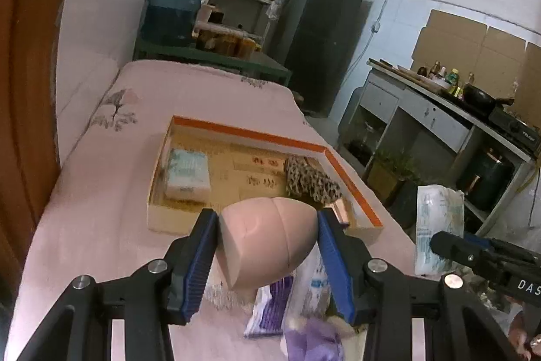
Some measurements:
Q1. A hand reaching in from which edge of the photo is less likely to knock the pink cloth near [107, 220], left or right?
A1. right

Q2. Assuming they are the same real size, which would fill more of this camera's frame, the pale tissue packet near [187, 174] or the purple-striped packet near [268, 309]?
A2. the purple-striped packet

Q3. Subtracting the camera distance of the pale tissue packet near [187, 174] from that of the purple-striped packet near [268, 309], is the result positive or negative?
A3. negative

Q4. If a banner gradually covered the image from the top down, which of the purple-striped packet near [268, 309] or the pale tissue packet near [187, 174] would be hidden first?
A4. the pale tissue packet

